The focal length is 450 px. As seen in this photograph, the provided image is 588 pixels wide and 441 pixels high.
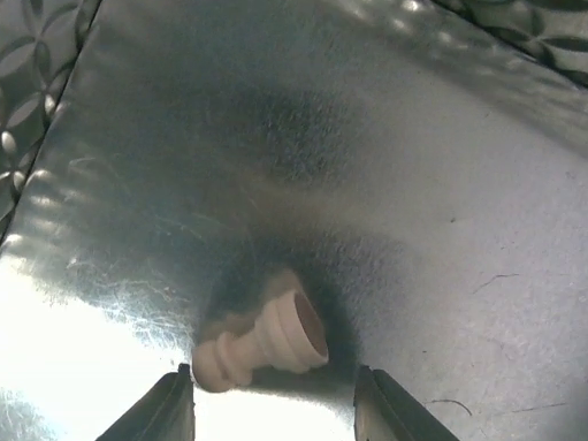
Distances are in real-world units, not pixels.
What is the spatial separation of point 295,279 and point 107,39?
0.063 meters

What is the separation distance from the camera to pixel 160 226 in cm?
9.6

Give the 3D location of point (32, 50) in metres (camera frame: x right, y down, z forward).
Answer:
(-0.044, -0.029, 0.073)

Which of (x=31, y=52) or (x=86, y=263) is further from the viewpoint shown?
(x=86, y=263)

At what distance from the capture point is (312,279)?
3.89 inches

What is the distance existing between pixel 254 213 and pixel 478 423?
0.071m

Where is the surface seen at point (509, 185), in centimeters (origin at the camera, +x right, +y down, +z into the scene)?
(4.5, -0.7, 9.7)

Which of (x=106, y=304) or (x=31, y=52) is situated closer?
(x=31, y=52)

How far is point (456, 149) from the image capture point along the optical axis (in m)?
0.096

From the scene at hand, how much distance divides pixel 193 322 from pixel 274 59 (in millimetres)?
59

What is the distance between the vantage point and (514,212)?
0.321ft

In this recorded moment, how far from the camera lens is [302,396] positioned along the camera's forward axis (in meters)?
0.102

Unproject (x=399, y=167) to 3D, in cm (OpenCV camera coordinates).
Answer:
(2.2, -1.1, 9.6)

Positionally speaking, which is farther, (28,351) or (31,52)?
(28,351)

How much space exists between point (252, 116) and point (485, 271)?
60 millimetres

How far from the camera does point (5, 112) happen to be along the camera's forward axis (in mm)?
74

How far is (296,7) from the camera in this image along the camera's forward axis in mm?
92

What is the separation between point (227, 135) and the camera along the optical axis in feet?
0.309

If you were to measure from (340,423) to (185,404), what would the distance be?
0.039 metres

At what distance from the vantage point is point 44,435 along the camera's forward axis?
102 millimetres
